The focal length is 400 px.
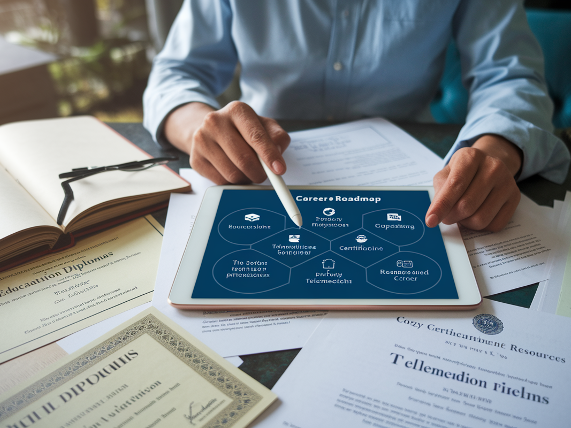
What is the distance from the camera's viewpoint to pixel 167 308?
1.44 ft

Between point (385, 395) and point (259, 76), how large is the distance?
30.8 inches

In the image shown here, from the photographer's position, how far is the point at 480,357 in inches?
15.0

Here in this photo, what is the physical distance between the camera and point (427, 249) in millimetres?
488

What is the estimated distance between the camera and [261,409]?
0.34 metres

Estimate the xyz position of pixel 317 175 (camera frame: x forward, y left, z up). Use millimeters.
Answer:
(654, -52, 63)

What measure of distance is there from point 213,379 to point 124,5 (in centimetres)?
307

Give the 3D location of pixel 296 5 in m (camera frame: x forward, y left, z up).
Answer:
(0.87, -0.02, 0.45)

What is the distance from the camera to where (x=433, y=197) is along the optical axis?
22.4 inches

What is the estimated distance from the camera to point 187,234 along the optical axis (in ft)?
1.77

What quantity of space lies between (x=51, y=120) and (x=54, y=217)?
35cm

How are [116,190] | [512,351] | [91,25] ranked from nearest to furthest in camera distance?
1. [512,351]
2. [116,190]
3. [91,25]

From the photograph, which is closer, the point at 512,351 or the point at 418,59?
the point at 512,351

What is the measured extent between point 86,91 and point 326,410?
2.64 m

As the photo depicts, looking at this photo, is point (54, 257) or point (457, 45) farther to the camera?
point (457, 45)

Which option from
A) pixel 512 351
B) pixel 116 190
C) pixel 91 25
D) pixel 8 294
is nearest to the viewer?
pixel 512 351

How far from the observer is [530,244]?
520mm

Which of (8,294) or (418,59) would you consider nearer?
(8,294)

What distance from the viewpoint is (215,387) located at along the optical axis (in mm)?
364

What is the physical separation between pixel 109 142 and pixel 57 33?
2.21m

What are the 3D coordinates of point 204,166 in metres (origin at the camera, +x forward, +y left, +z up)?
(0.64, 0.13, 0.08)

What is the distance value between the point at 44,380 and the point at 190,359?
13 centimetres

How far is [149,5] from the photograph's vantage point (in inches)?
98.8
